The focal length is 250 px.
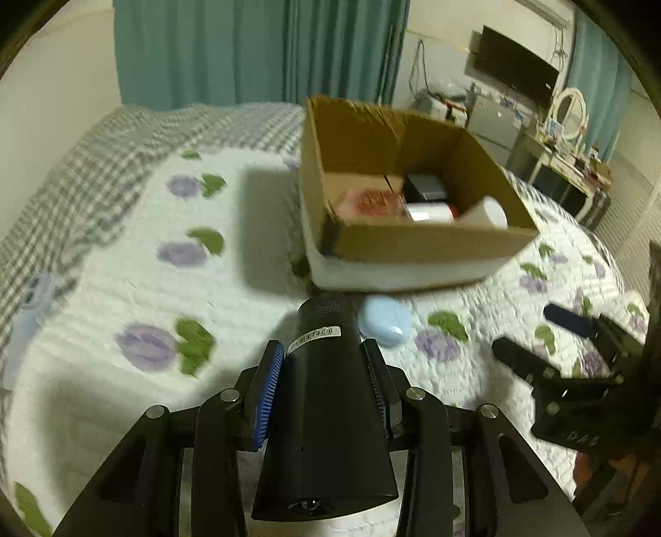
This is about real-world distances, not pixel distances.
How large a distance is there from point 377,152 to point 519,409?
1.112 ft

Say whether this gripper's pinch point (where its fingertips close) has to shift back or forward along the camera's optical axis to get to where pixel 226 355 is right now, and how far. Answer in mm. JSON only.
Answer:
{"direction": "forward", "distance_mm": 31}

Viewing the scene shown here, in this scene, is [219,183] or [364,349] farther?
[219,183]

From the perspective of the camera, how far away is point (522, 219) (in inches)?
7.65

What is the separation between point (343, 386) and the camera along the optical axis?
0.275ft

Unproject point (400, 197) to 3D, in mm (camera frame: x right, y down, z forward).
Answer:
(86, -93, 256)

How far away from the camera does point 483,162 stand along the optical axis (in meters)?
0.236

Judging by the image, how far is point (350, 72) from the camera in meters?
1.484

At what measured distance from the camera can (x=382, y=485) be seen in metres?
0.047

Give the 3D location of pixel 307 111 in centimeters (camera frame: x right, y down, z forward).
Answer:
(-1.3, -16.0, 19.8)

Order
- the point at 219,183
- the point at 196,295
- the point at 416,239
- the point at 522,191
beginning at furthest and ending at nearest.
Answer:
1. the point at 522,191
2. the point at 219,183
3. the point at 196,295
4. the point at 416,239

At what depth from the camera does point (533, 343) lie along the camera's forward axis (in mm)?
203

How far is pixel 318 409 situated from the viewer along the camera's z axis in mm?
74

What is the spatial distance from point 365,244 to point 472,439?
0.401 feet

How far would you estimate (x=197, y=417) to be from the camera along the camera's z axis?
63mm

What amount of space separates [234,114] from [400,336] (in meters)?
0.489

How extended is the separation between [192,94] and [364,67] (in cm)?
138.5

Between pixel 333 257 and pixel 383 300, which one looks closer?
pixel 333 257

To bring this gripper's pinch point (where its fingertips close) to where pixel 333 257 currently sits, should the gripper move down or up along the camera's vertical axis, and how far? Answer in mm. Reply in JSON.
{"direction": "up", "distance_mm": 52}

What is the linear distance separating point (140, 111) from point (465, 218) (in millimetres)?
898

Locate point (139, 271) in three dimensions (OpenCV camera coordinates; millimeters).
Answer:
(-150, -10, 171)

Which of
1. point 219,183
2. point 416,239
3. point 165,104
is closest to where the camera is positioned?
point 416,239

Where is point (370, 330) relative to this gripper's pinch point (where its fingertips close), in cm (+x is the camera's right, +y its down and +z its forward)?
(4.0, 0.4, 7.0)

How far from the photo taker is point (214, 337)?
165 mm

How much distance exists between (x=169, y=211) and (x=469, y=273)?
30.6 cm

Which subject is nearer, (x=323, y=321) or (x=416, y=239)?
(x=323, y=321)

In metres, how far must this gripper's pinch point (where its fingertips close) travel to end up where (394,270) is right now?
0.089
